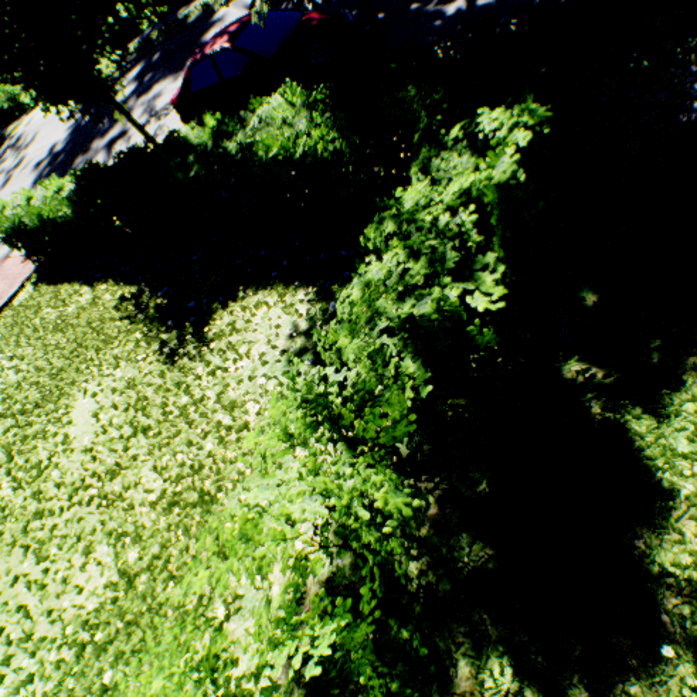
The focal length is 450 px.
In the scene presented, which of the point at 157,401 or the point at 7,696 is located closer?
the point at 7,696

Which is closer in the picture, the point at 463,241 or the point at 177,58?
the point at 463,241

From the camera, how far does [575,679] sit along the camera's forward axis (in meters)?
2.62

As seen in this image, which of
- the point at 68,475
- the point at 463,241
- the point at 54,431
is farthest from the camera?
the point at 54,431

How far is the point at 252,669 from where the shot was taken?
3499mm

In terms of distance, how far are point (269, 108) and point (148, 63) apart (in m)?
19.7

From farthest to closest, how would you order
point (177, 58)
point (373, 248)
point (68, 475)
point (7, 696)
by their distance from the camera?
1. point (177, 58)
2. point (68, 475)
3. point (7, 696)
4. point (373, 248)

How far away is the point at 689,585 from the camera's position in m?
2.66

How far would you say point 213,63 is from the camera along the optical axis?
32.1 ft

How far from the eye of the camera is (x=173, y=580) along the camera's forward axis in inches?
170

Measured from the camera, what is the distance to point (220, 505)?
4.63 m

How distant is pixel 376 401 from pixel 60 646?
4.57m

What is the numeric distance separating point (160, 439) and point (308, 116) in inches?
175

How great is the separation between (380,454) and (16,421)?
26.3 ft

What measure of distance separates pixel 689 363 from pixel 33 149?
32.9 m

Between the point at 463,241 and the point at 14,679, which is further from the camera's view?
the point at 14,679

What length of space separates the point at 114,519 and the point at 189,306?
12.0ft

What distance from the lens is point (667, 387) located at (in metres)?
3.39

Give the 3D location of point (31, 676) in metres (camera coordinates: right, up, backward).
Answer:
(-3.20, -3.32, -4.37)

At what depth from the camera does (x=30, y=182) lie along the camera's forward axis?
859 inches

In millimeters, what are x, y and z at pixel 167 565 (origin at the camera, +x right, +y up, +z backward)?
(-1843, -2225, -4496)

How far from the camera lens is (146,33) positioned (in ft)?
81.6

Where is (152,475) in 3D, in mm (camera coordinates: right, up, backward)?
(-2420, -1572, -5473)
